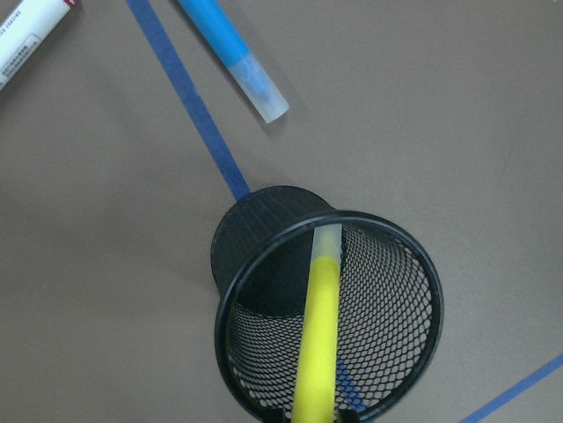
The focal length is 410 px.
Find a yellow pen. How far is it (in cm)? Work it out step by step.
Location: (318, 334)
Opposite edges: (303, 323), (337, 324)
Size in pixels = sqrt((337 - 303)**2 + (324 - 323)**2) = 34 px
Real size ~ 1.4 cm
Depth = focal length * real size / size in pixels = 410 * 1.4 / 34 = 16.9 cm
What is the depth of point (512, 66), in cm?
25.3
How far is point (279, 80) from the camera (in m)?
0.224
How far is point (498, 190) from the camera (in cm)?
26.8
